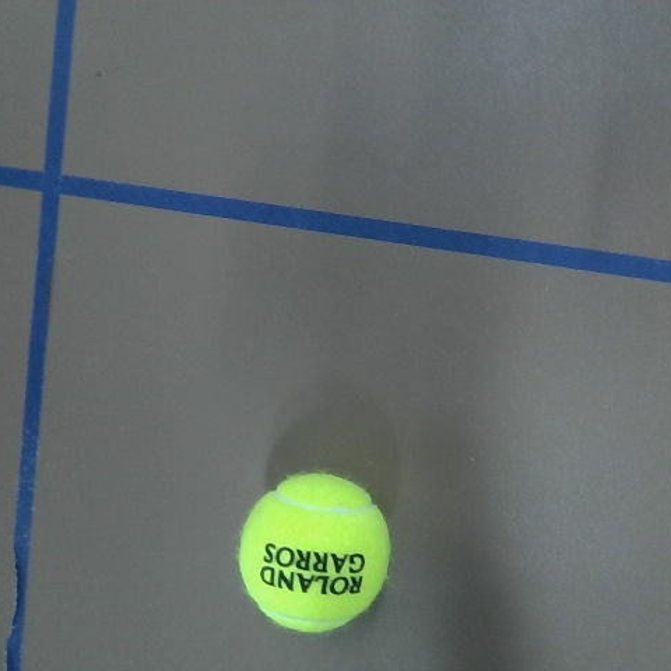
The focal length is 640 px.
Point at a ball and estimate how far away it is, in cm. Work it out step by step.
Pixel: (315, 548)
Endpoints: (314, 473), (314, 631)
Apparent size = 631 - 473 = 158 px
Actual size ≈ 6.7 cm
Distance = focal length * actual size / apparent size = 640 * 6.7 / 158 = 27.1 cm
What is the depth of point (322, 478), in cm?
30.2
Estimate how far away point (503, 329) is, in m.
0.315
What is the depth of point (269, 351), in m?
0.331
